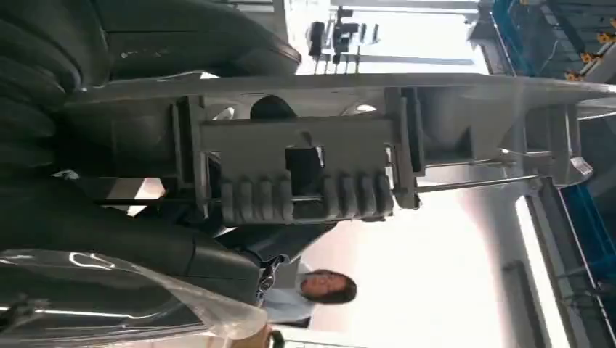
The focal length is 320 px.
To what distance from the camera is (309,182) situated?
0.09 metres

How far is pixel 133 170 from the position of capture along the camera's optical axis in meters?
0.09

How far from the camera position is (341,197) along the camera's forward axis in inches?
3.28

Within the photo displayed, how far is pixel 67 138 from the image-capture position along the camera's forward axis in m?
0.08

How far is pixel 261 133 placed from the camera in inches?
3.11

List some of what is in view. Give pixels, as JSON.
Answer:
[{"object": "person", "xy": [320, 291]}]

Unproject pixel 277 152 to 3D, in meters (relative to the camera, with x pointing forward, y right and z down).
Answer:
(0.079, -0.008, -0.006)

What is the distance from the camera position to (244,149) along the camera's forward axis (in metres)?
0.08

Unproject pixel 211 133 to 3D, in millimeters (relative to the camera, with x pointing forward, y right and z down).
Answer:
(78, -24, -11)

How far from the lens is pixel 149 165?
3.36 inches

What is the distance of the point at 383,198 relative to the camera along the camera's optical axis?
0.08 meters
